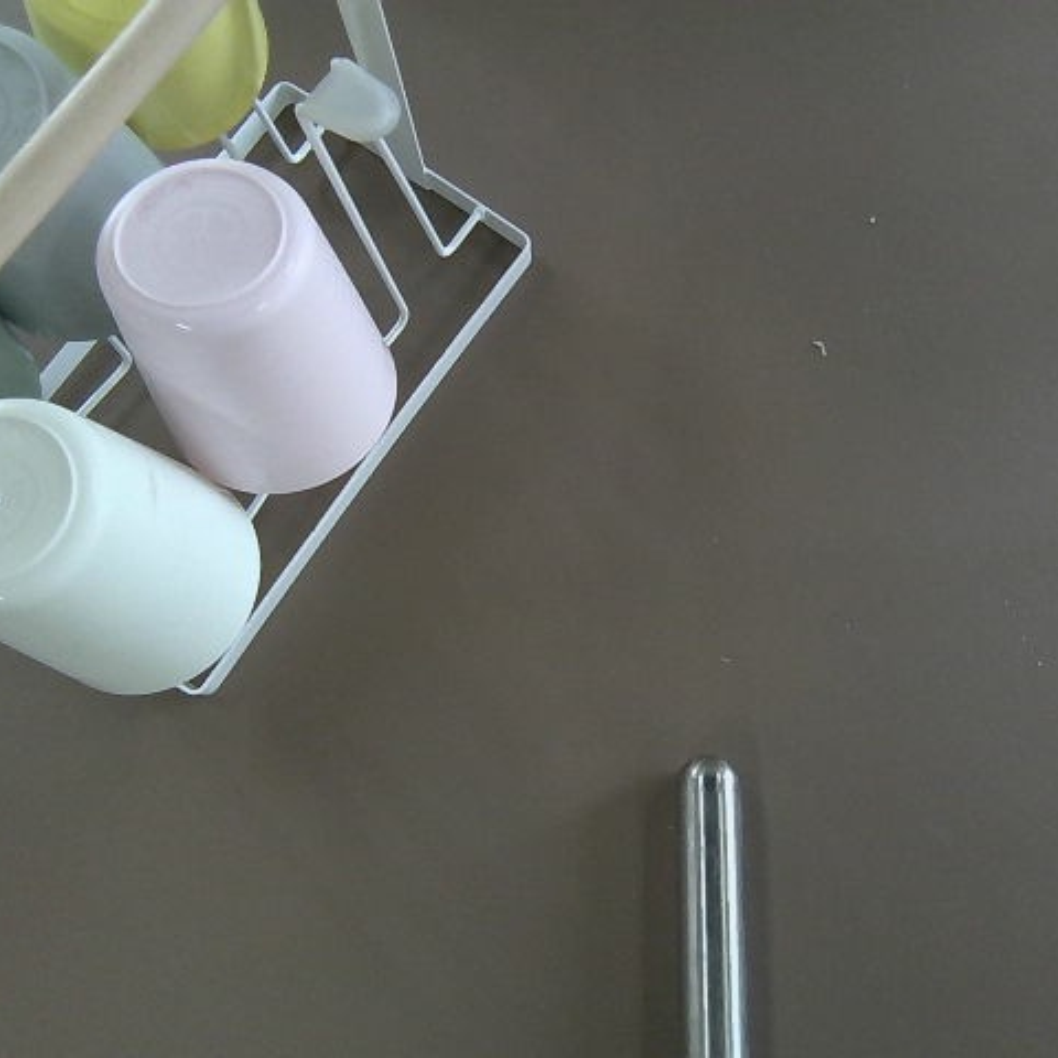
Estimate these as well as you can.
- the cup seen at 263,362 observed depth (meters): 0.279
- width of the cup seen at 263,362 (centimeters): 6.3
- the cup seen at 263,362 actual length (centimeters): 10.0
